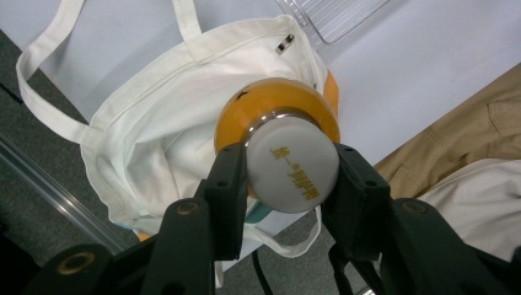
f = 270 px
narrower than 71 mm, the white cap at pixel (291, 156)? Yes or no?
yes

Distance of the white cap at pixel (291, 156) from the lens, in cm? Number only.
8.9

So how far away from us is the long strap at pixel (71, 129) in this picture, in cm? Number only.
30.5

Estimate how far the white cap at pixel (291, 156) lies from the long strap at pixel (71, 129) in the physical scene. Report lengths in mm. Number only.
315

